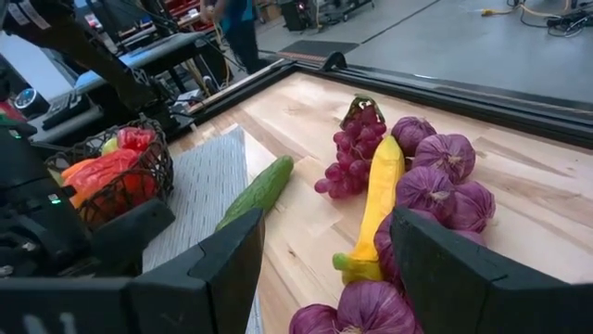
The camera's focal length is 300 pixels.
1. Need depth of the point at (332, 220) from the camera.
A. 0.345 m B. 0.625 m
A
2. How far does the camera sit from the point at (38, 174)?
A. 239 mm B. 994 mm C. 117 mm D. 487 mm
A
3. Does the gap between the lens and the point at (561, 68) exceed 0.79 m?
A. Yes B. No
A
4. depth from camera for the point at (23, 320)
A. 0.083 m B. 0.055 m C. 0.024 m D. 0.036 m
D
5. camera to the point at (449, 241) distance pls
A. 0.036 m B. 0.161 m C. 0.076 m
C
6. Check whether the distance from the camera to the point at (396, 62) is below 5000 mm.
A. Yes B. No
A
